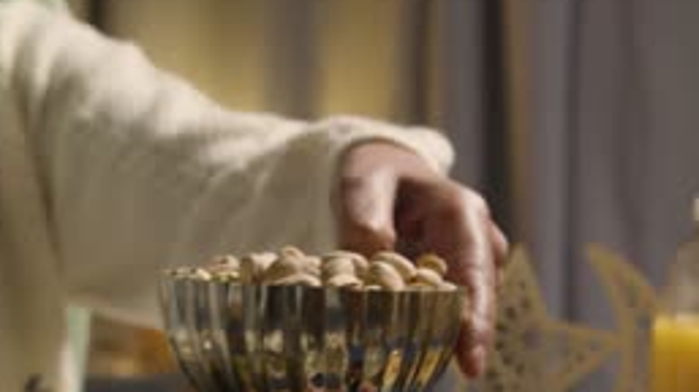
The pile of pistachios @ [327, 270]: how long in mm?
119 mm

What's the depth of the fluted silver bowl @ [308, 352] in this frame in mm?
903 mm

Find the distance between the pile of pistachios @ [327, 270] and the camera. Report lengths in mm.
924 mm

